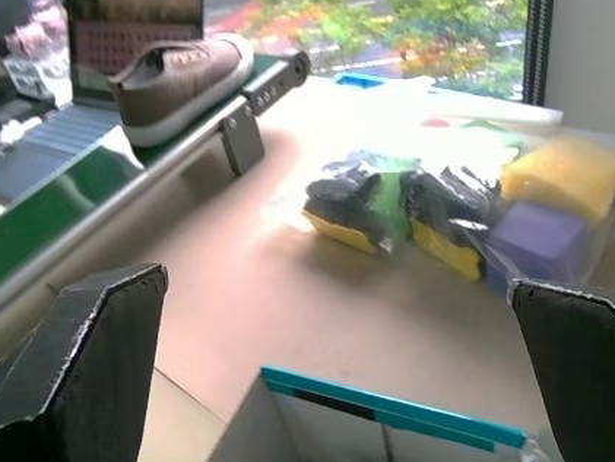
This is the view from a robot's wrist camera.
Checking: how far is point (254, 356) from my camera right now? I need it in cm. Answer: 41.4 cm
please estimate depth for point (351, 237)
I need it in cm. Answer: 47.6 cm
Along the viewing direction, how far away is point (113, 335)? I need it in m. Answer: 0.075 m
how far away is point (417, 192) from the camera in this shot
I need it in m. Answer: 0.445 m
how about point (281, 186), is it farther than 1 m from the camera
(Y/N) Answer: N
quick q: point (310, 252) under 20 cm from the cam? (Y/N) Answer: N
